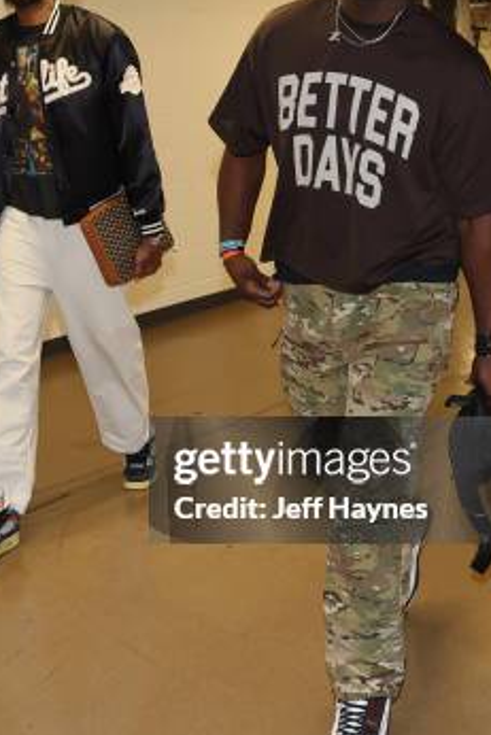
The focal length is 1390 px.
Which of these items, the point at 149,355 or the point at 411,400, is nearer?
the point at 411,400

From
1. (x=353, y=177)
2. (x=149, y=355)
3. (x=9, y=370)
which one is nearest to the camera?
(x=353, y=177)

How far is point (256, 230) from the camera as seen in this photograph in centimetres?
761

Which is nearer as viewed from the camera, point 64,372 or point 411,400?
point 411,400

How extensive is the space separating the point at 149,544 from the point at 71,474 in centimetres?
66

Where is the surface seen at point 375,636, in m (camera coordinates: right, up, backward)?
(0.24, -0.49, -2.60)

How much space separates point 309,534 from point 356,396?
995 mm

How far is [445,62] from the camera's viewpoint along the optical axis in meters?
2.44

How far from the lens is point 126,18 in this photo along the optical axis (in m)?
6.16

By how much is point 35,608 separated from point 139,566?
14.1 inches

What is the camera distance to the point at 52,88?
353cm

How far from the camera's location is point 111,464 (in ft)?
14.5

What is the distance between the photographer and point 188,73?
671 centimetres

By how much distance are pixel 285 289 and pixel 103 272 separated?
109 cm

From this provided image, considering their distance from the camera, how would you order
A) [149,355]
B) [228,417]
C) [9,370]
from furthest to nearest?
[149,355] → [228,417] → [9,370]

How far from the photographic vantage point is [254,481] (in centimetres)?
345

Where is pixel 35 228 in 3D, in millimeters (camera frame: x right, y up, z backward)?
(-545, 360, -3580)

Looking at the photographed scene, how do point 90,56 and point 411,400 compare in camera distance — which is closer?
point 411,400

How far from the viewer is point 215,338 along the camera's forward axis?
6.27m

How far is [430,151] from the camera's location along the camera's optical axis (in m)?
2.45

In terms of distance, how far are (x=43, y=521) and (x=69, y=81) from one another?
122 cm

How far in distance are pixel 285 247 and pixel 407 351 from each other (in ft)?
1.01

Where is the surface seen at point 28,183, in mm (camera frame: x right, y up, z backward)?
(-560, 474, -3560)
